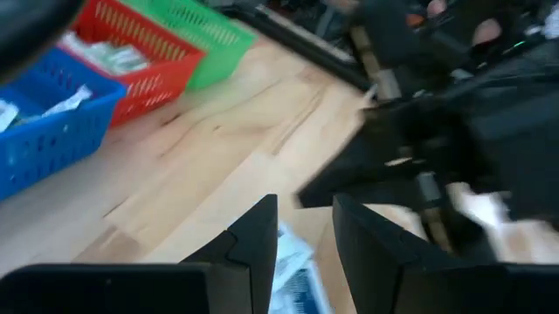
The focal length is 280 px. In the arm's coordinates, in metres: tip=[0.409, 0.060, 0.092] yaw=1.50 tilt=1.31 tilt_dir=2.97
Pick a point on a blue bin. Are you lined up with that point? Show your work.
Blue bin: at (45, 144)
Spot straight below the gripper: below the image
Error right in the image ≈ -0.131 m
Error up in the image ≈ 0.055 m
Image right, in the arm's axes = (cos(yaw), sin(yaw)) = (cos(1.50), sin(1.50)) = (0.071, 0.997)
Image up, in the arm's axes = (-sin(yaw), cos(yaw)) = (-0.997, 0.071)
Move = error right · image right + error up · image up = -0.131 · (0.071, 0.997) + 0.055 · (-0.997, 0.071) = (-0.064, -0.127) m
Target = tip + move = (0.409, 0.060) + (-0.064, -0.127) = (0.345, -0.067) m
Distance to move = √((-0.064)² + (-0.127)²) = 0.142 m
Lined up (within 0.02 m)? 0.142 ≥ 0.02, so no
